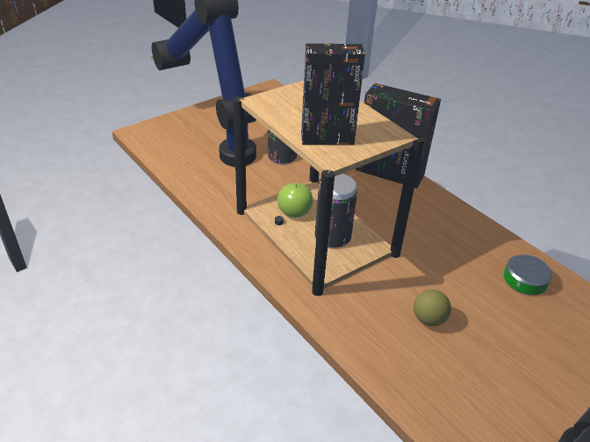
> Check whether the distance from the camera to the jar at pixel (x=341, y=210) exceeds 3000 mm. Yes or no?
No
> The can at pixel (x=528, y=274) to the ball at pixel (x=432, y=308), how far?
238 mm
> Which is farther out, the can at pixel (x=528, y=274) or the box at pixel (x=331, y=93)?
The can
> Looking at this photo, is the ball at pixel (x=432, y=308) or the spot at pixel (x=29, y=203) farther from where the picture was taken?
The spot at pixel (x=29, y=203)
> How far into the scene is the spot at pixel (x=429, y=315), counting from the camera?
1051 mm
